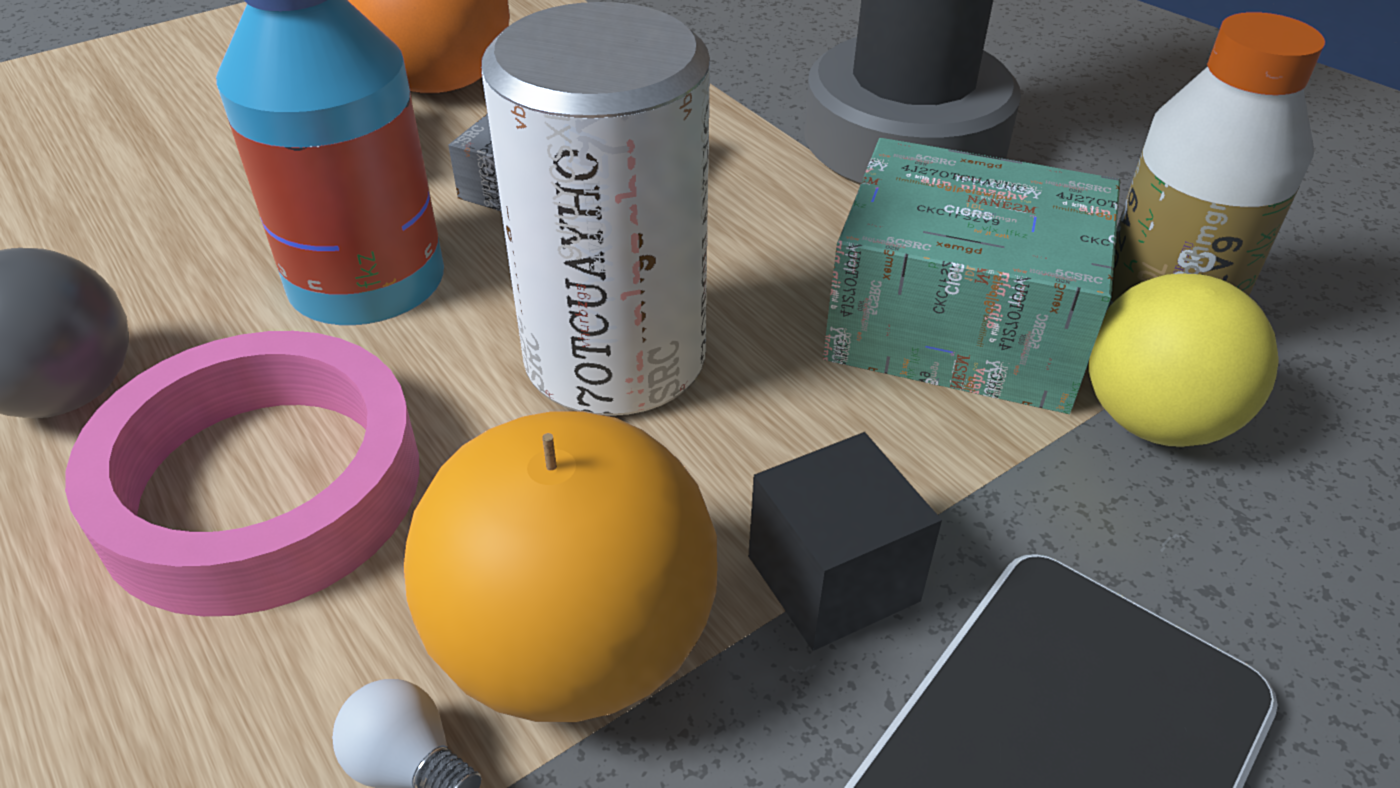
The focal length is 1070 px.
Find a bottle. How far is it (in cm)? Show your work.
Position in the image: (1222, 159)
Opposite edges: (1144, 145), (1294, 197)
Apparent span = sqrt((1294 - 1144)^2 + (197 - 145)^2) = 159 px
Real span: about 4.9 cm
Distance from the camera = focal length * real span / apparent span = 1070 * 4.9 / 159 = 33.0 cm
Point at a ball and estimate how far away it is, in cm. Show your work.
Position in the image: (1184, 360)
Opposite edges: (1156, 442), (1214, 278)
Apparent span = sqrt((1214 - 1156)^2 + (442 - 278)^2) = 174 px
Real span: about 5.4 cm
Distance from the camera = focal length * real span / apparent span = 1070 * 5.4 / 174 = 33.2 cm
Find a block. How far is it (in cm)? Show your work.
Position in the image: (841, 538)
Opposite edges: (806, 454), (882, 618)
Apparent span = sqrt((882 - 806)^2 + (618 - 454)^2) = 181 px
Real span: about 5.2 cm
Distance from the camera = focal length * real span / apparent span = 1070 * 5.2 / 181 = 30.7 cm
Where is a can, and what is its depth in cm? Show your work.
Position in the image: (604, 199)
Opposite edges: (502, 209), (707, 209)
Apparent span = 707 - 502 = 205 px
Real span: about 6.3 cm
Distance from the camera = focal length * real span / apparent span = 1070 * 6.3 / 205 = 32.9 cm
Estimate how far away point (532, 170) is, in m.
0.304
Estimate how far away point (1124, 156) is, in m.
0.497
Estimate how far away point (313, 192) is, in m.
0.364
